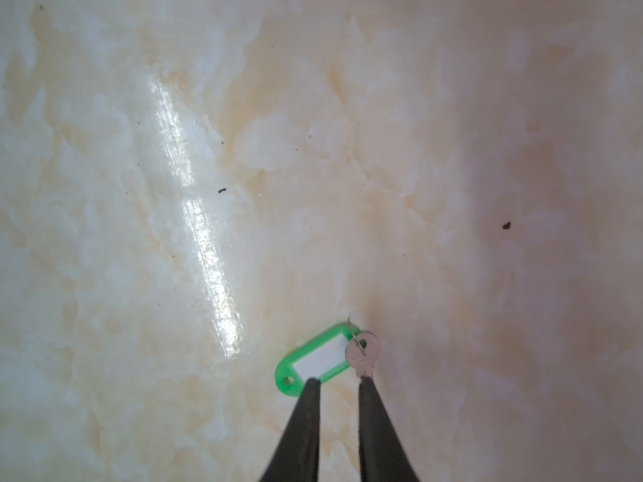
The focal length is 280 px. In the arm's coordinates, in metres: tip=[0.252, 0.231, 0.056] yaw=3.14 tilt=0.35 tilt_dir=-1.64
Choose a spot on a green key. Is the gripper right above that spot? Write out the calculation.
Green key: pixel (363, 355)
Spot straight below the gripper: (332, 328)
Offset right in the picture ≈ 0.016 m
Offset up in the picture ≈ -0.013 m
Picture right, in the arm's axes = (cos(yaw), sin(yaw)) = (cos(3.14), sin(3.14)) = (-1.000, 0.002)
Picture up, in the arm's axes = (-sin(yaw), cos(yaw)) = (-0.002, -1.000)
Move = offset right · picture right + offset up · picture up = 0.016 · (-1.000, 0.002) + (-0.013) · (-0.002, -1.000) = (-0.016, 0.013) m
Target = tip + move = (0.252, 0.231) + (-0.016, 0.013) = (0.236, 0.244) m
Distance to move = √((-0.016)² + 0.013²) = 0.021 m
Lined up (within 0.02 m)? 0.021 ≥ 0.02, so no
